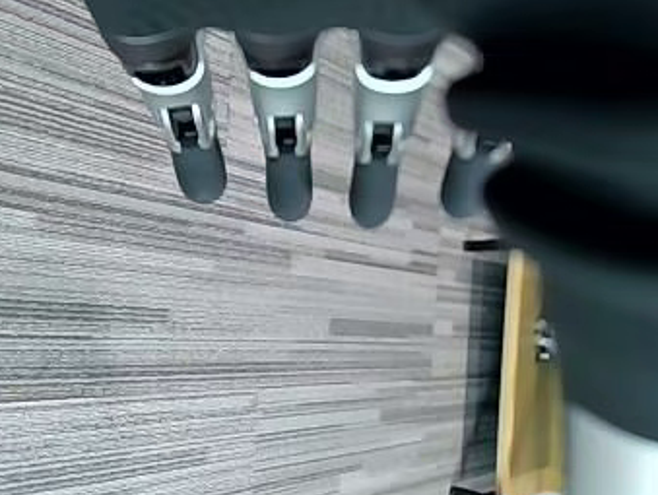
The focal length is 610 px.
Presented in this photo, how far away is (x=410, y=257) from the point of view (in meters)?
1.042

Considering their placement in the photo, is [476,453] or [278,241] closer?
[278,241]

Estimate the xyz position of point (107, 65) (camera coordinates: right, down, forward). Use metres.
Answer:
(-0.226, -0.185, 0.669)

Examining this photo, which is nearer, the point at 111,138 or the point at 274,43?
the point at 274,43

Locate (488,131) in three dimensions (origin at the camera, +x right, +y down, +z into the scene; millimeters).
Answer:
(19, -14, 73)

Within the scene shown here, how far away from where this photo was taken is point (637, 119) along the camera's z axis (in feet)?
0.179

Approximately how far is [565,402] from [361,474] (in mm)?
930

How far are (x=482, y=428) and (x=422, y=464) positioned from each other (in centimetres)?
21.0

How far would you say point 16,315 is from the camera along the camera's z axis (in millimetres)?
609

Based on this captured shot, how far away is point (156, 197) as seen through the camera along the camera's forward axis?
28.13 inches

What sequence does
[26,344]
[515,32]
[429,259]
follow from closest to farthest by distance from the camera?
1. [515,32]
2. [26,344]
3. [429,259]

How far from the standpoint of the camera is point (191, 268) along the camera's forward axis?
747mm

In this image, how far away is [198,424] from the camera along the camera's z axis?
0.754m

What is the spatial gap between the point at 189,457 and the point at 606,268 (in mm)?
755

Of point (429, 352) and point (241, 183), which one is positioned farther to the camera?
point (429, 352)

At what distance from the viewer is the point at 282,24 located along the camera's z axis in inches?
3.33

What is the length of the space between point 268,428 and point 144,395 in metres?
0.195

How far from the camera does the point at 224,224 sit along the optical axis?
2.553 ft

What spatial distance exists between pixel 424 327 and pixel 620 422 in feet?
3.306

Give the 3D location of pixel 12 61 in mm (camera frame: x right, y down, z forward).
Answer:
(-290, -169, 605)

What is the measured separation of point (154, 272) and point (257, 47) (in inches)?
24.72

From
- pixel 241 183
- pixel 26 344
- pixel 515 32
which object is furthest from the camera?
pixel 241 183

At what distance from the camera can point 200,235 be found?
0.755 meters
